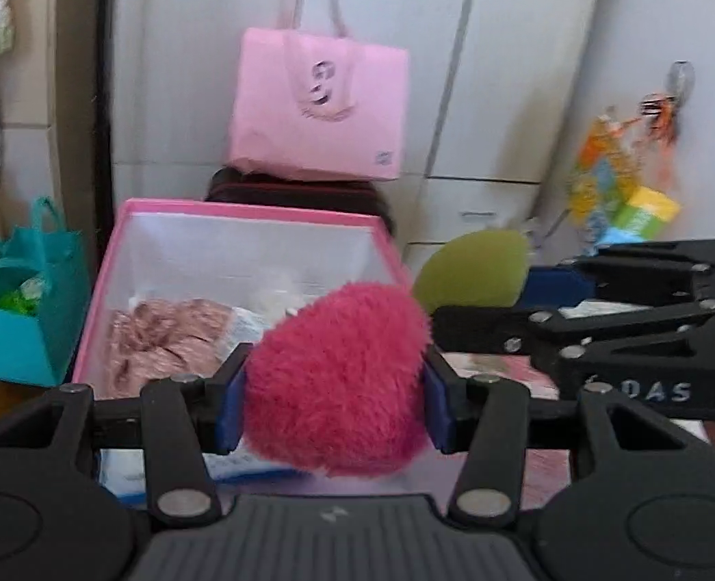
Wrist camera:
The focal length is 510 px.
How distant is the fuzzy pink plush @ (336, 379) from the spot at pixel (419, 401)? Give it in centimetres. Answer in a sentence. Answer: From the spot at pixel (419, 401) to the fuzzy pink plush @ (336, 379) it is 2.2 centimeters.
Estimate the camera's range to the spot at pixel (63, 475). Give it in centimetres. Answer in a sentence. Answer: The photo places the spot at pixel (63, 475) at a depth of 6.2 centimeters.
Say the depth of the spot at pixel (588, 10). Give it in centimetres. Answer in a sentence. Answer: The photo places the spot at pixel (588, 10) at a depth of 99.0 centimeters.
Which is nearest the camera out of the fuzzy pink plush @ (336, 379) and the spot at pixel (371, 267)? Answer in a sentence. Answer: Of the fuzzy pink plush @ (336, 379) and the spot at pixel (371, 267), the one in front from the camera's view is the fuzzy pink plush @ (336, 379).
